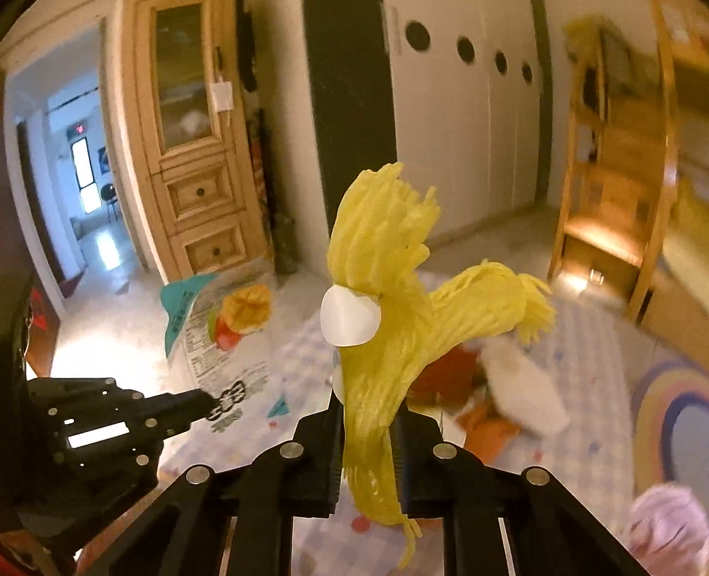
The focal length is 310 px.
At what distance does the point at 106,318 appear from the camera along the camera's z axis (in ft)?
4.590

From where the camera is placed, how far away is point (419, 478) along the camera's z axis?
0.066 m

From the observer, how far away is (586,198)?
3.902 ft

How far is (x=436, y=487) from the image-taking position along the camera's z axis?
0.062m

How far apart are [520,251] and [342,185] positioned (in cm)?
104.9

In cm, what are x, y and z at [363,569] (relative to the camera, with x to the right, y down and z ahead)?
(0.4, 20.9, 15.6)

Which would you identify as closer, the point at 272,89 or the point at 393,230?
the point at 393,230

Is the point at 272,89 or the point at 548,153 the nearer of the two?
the point at 272,89

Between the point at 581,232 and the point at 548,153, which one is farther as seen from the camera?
the point at 548,153

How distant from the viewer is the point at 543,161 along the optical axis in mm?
2019

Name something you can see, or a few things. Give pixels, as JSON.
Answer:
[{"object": "pink liner", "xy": [666, 536]}, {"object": "yellow foam fruit net", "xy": [388, 327]}]

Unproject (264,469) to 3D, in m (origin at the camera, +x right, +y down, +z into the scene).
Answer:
(-0.024, 0.046, 0.066)

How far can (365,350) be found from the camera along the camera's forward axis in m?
0.098

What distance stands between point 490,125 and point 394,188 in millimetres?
1861

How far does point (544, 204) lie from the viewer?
7.394 ft

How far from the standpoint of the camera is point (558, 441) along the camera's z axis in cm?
22.2

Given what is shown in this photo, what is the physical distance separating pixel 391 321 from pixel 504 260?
60.91 inches

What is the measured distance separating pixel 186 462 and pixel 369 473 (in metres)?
0.266
